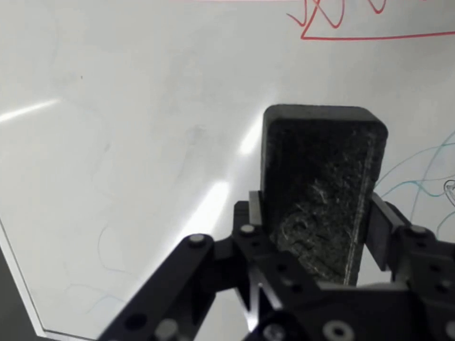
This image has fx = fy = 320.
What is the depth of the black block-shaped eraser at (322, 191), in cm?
14.1
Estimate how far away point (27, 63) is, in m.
0.35
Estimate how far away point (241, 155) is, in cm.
34.0
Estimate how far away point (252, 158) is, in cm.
33.9
